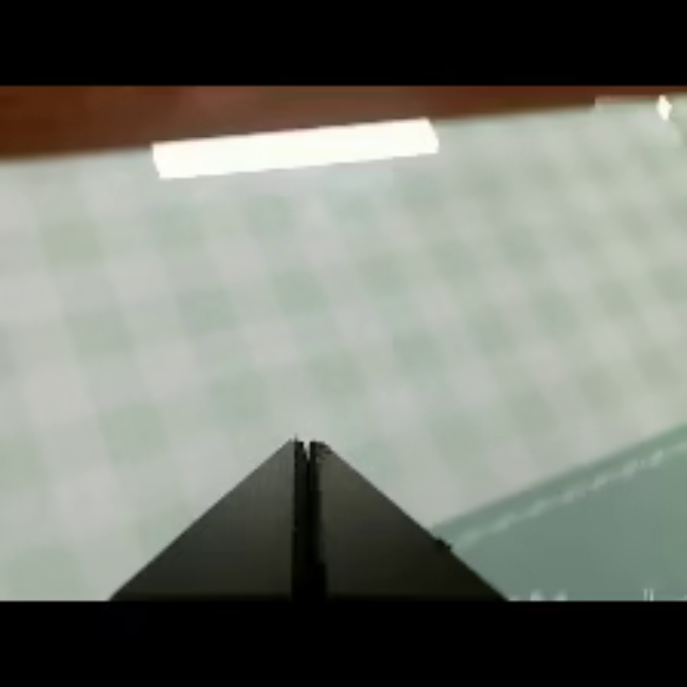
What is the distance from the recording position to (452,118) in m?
0.747

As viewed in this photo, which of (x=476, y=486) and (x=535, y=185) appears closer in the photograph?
(x=476, y=486)

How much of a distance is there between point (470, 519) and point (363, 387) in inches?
5.12

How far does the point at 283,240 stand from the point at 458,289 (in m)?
0.164

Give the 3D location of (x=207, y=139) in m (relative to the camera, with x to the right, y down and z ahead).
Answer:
(-0.097, -0.185, 0.632)

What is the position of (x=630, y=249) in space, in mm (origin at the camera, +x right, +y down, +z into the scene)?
(319, -109, 758)

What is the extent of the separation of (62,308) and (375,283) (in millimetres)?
255

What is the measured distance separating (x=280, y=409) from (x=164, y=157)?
23.4 centimetres

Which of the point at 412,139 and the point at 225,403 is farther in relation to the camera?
the point at 412,139

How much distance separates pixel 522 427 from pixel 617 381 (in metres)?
0.125

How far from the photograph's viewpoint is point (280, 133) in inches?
26.07

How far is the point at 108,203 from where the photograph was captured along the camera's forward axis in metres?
0.576

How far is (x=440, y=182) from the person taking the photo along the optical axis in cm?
70.6

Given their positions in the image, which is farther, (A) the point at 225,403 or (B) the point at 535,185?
(B) the point at 535,185

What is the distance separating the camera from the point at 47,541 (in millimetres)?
455

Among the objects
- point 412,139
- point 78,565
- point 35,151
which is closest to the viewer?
point 78,565

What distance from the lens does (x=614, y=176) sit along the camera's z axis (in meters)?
0.798

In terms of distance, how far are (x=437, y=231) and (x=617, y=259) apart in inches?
8.10

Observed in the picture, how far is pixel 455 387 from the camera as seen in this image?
2.010ft

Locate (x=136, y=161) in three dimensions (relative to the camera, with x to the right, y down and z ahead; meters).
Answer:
(-0.149, -0.158, 0.599)

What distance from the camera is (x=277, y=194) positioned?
0.634m

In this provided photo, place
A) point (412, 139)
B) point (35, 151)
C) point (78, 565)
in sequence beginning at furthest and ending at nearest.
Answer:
1. point (412, 139)
2. point (35, 151)
3. point (78, 565)

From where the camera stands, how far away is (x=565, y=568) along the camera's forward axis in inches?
22.56
